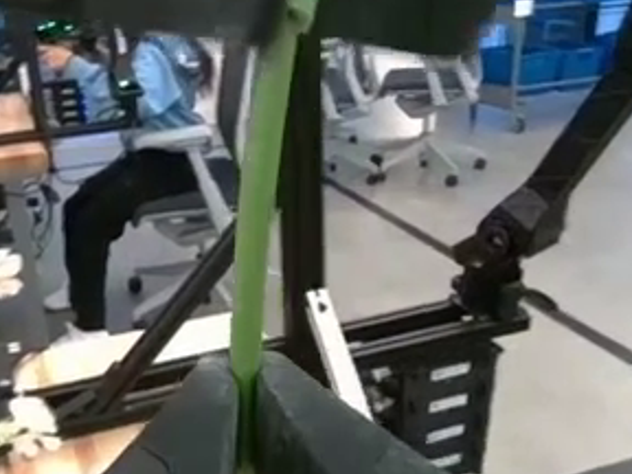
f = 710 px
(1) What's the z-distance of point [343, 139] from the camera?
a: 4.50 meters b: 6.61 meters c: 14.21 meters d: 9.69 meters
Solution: a
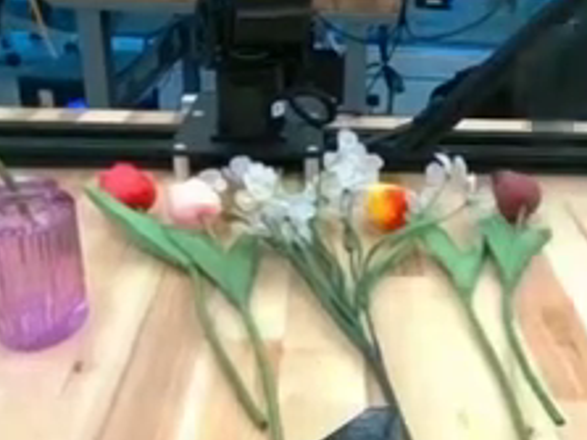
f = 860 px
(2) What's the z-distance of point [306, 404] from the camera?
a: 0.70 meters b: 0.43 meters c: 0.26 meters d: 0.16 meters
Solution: b
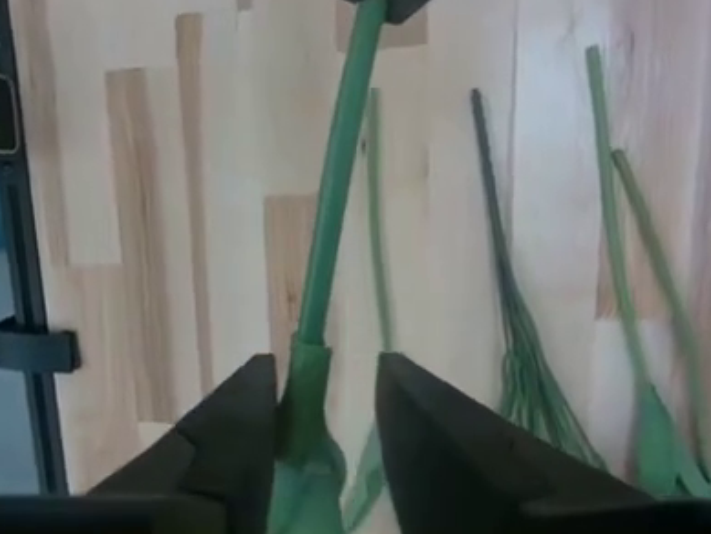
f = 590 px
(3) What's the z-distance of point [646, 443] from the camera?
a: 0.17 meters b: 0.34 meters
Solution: b
